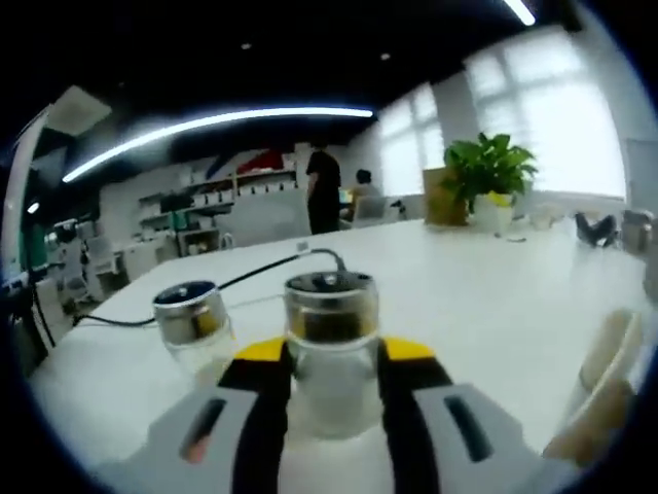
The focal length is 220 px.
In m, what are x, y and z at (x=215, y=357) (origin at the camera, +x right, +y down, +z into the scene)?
(-0.066, 0.062, 0.093)

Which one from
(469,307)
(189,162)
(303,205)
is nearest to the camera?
(469,307)

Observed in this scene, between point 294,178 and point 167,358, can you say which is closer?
point 167,358

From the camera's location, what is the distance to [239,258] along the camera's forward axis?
624mm

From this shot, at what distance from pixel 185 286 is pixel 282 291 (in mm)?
227

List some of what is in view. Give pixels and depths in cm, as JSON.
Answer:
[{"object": "white table", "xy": [514, 298], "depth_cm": 19.3}, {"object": "bottle", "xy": [331, 350], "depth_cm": 8.0}]

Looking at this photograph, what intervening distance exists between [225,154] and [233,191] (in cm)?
103.8

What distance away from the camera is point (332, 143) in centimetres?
527.4

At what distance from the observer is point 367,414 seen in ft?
0.287

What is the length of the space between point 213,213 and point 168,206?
1.751m

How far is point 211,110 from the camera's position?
8.622 feet

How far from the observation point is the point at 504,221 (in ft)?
1.730

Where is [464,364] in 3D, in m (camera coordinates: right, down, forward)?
(0.100, 0.094, 0.126)

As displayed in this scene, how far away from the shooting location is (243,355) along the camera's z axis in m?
0.087

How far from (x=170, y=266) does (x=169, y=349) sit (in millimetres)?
721

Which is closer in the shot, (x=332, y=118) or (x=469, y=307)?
(x=469, y=307)

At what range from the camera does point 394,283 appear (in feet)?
1.029

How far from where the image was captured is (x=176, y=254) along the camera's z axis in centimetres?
302.2
